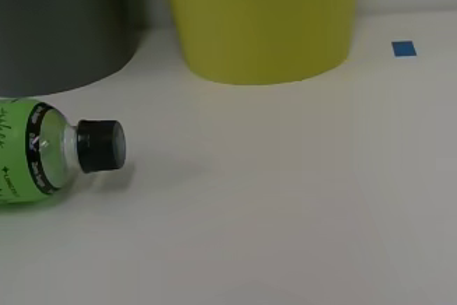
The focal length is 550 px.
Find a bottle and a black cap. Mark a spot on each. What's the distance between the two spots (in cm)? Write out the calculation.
Bottle: at (0, 150), depth ≈ 30.6 cm
Black cap: at (94, 144), depth ≈ 32.0 cm
Offset across the image ≈ 4.9 cm
Depth offset = 32.0 - 30.6 = 1.4 cm
Straight-line distance = sqrt(offset across the image^2 + depth offset^2) = sqrt(4.9^2 + 1.4^2) = 5.1 cm
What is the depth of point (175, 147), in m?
0.387
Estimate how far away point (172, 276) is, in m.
0.277
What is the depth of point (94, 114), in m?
0.448
